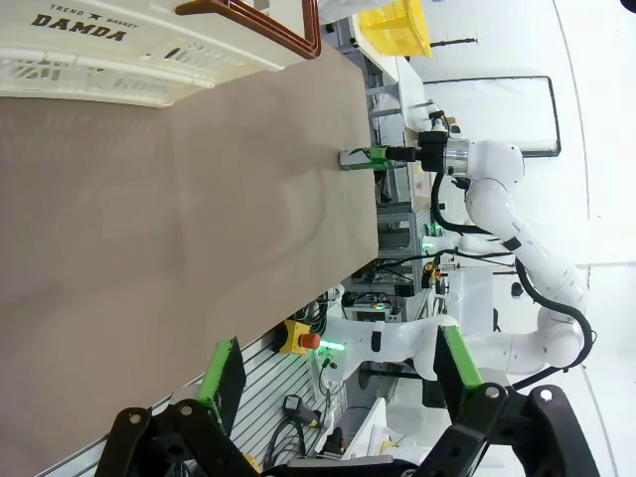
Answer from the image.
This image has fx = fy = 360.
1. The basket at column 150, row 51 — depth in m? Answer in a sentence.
The distance from the camera to the basket at column 150, row 51 comes out to 0.226 m.
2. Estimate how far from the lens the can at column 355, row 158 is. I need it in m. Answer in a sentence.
The range from the camera to the can at column 355, row 158 is 0.850 m.
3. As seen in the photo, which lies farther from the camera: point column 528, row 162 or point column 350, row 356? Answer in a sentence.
Of point column 528, row 162 and point column 350, row 356, the more distant from the viewpoint is point column 528, row 162.
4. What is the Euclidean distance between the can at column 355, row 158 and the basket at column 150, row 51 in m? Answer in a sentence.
Taking depth into account, the can at column 355, row 158 and the basket at column 150, row 51 are 0.662 m apart.
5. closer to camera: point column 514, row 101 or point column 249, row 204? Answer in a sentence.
Of point column 514, row 101 and point column 249, row 204, the shallower in depth is point column 249, row 204.
